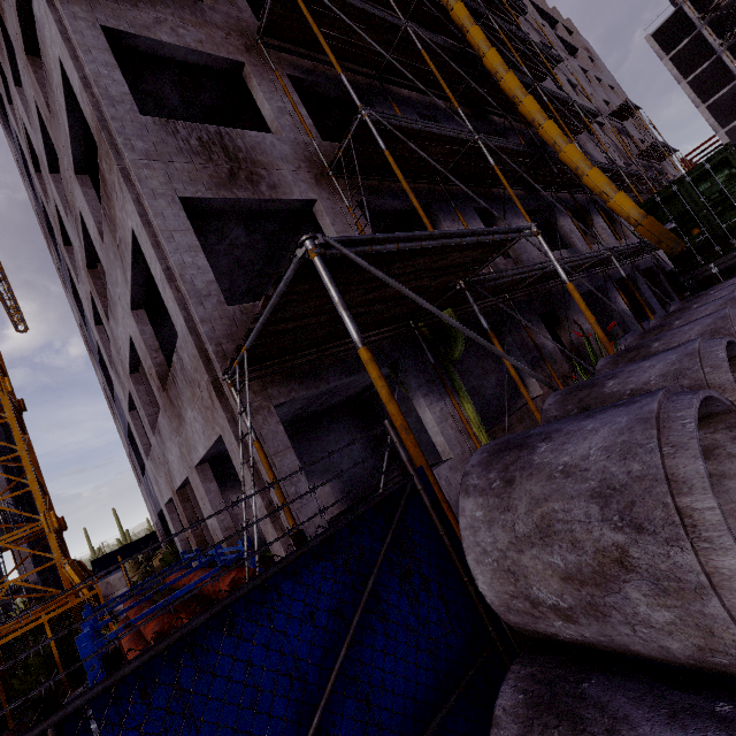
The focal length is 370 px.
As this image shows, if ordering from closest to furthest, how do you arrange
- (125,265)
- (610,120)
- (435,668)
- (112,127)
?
(435,668) → (112,127) → (125,265) → (610,120)

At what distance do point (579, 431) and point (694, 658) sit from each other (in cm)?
96

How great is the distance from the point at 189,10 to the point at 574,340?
43.9 ft

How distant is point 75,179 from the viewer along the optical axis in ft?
30.8

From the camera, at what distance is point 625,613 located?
5.12 ft

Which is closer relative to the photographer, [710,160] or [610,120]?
[710,160]

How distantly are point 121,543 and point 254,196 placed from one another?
61.5 metres

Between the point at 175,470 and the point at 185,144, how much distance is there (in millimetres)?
7919

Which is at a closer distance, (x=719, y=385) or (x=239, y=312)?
(x=719, y=385)

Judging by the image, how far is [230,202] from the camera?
277 inches

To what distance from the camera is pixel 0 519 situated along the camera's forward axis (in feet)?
62.7

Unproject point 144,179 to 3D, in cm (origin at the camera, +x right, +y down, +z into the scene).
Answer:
(-372, -313, 612)

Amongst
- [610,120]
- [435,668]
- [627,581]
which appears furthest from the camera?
[610,120]

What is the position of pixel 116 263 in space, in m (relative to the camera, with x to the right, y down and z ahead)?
(-5.70, -2.36, 8.34)

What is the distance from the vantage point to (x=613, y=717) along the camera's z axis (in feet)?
5.14

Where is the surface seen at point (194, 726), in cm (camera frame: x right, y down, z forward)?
(-72, 149, 153)

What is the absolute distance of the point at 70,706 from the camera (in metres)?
1.33

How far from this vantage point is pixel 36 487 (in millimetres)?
12156

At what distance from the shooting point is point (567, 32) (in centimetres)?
3938

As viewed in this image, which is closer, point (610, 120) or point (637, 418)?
point (637, 418)

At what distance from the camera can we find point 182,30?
8.05 m

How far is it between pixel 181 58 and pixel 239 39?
1.82m

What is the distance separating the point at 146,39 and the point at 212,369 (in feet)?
23.8
